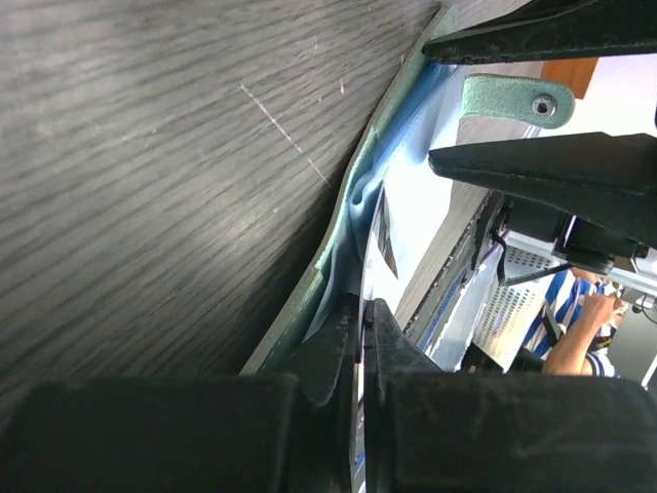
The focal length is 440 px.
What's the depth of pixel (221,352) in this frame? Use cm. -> Roughly 9.9 centimeters.
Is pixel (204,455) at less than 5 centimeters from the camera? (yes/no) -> Yes
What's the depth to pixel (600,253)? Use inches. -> It's roughly 16.1 inches from the lens.
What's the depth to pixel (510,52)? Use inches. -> 4.4 inches or so.
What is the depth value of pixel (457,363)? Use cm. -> 75.6 centimeters.
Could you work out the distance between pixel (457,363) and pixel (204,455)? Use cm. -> approx 78.5 centimeters
